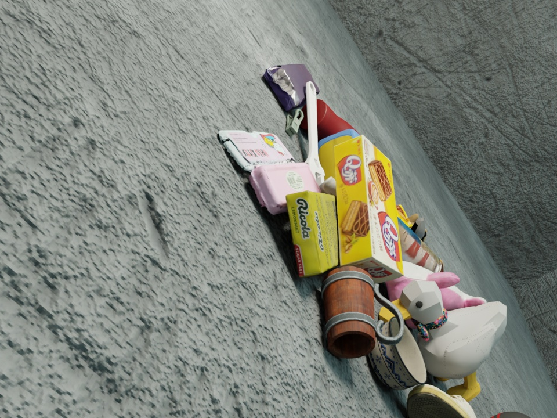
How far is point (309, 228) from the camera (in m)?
0.81
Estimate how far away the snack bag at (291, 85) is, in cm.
118.5
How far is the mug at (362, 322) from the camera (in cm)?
77.6
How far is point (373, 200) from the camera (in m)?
0.87
